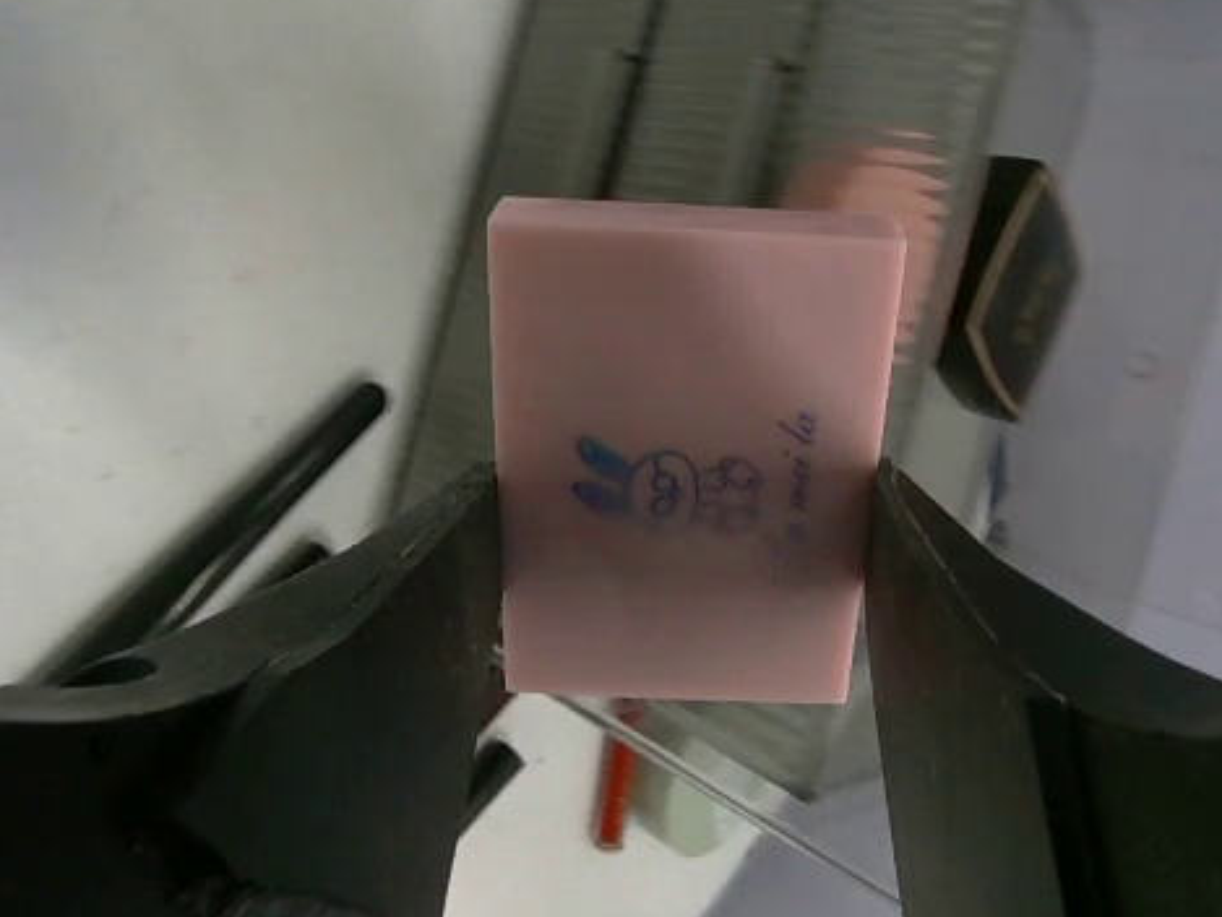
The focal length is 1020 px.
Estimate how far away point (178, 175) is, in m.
0.238
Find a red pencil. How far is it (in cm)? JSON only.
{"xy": [616, 785], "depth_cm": 41.5}
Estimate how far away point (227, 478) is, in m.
0.263
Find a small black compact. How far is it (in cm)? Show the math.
Location: (1014, 285)
Endpoints: (981, 413), (1047, 169)
Size in the image = √((1047 - 981)² + (413 - 169)²) = 253 px
Actual size ≈ 7.8 cm
Distance from the camera = focal length × actual size / size in the image = 1020 × 7.8 / 253 = 31.4 cm
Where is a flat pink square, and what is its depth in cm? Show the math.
Location: (689, 449)
Endpoints: (497, 445), (877, 461)
Size in the image = √((877 - 497)² + (461 - 445)²) = 380 px
Actual size ≈ 5.1 cm
Distance from the camera = focal length × actual size / size in the image = 1020 × 5.1 / 380 = 13.7 cm
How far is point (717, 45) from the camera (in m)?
0.269
